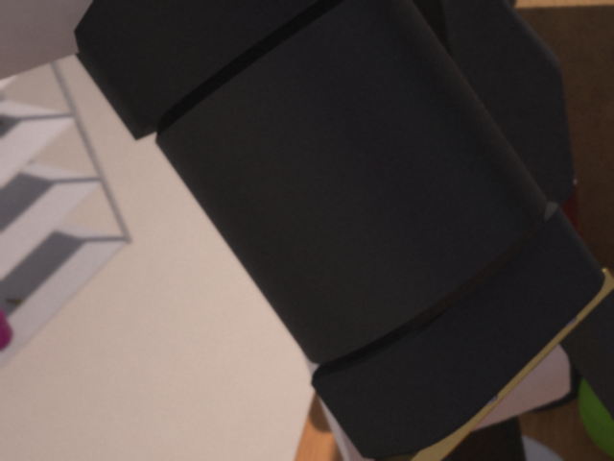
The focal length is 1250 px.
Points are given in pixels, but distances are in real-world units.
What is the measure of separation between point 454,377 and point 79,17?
0.123 metres

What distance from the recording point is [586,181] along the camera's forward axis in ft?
2.827

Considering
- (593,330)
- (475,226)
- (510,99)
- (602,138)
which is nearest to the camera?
(475,226)

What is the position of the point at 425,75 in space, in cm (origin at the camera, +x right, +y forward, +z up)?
(2.8, 29.6, 3.7)

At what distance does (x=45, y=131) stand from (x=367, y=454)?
1.871m

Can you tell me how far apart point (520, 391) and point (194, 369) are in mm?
1424

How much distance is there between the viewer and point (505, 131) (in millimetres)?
683

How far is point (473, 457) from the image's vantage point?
639 millimetres

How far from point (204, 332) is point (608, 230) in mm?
1243

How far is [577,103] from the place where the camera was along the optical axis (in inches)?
32.38

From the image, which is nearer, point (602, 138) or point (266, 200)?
point (266, 200)

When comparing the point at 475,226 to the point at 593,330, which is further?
the point at 593,330

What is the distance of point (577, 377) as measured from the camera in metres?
0.810

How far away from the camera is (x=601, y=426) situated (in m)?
0.737

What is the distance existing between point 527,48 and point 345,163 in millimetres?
419

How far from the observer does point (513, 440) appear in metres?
0.660

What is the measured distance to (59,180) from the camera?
2247mm

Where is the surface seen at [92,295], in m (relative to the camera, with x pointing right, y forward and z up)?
(-0.379, 2.205, -0.114)

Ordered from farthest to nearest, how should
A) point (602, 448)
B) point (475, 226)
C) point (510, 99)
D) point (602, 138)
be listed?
point (602, 138), point (602, 448), point (510, 99), point (475, 226)

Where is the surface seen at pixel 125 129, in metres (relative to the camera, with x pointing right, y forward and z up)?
(-0.382, 2.622, 0.213)

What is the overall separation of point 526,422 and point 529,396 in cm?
21.2

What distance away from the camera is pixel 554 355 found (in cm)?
59.8
